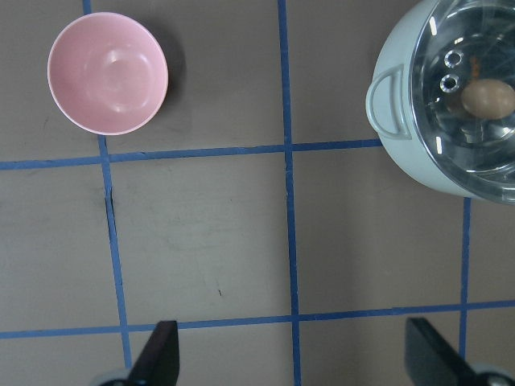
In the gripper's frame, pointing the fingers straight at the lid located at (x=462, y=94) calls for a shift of 223 mm right and 144 mm up.
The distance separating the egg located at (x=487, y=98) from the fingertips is 388 mm.
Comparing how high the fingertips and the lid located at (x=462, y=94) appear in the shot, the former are lower.
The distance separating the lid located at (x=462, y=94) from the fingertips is 391 mm.
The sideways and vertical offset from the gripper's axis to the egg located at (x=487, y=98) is 242 mm right and 137 mm up.
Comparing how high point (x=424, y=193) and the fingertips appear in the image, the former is higher.
